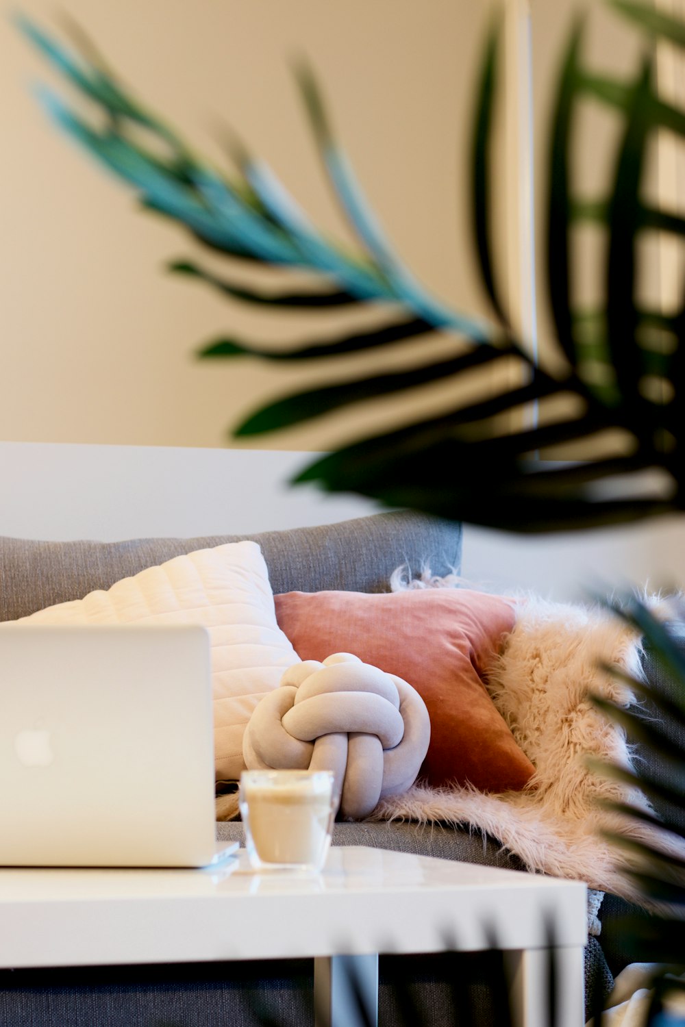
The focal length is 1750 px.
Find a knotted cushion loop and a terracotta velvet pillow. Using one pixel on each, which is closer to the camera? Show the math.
Knotted cushion loop: at (343, 728), depth ≈ 240.2 cm
Terracotta velvet pillow: at (428, 665), depth ≈ 276.6 cm
Compare the depths: 240.2 < 276.6
Closer to the camera: knotted cushion loop
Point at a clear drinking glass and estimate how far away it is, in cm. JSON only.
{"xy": [287, 817], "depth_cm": 178.6}
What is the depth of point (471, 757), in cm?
266.1
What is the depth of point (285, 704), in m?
2.435
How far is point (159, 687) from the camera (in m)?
1.775
